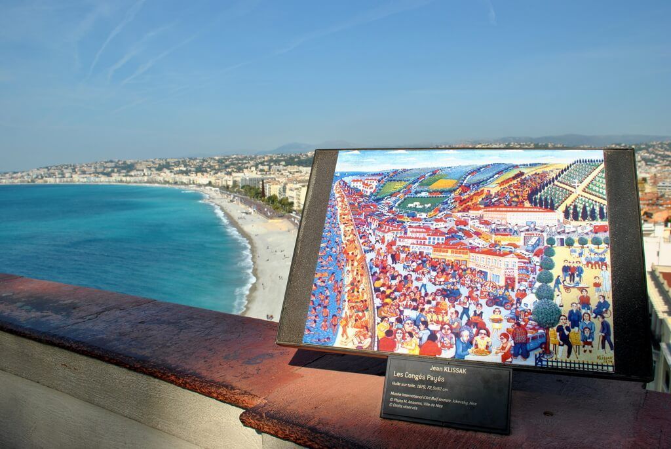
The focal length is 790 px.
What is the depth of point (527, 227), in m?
1.32
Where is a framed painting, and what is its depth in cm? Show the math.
Position in the image: (473, 258)
Edges: (296, 248), (642, 269)
Size in the image = sqrt((642 - 296)**2 + (269 - 248)**2) = 347 px
Physical size ~ 58.3 cm
Depth = focal length * physical size / size in the image = 790 * 58.3 / 347 = 132.7 cm
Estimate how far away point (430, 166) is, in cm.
147.3
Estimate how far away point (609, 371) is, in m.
1.21
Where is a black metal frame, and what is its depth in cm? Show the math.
Position in the image: (619, 255)
Edges: (295, 255), (643, 274)
Size in the image = sqrt((643 - 295)**2 + (274 - 255)**2) = 349 px
Physical size ~ 57.7 cm
Depth = focal length * physical size / size in the image = 790 * 57.7 / 349 = 130.6 cm
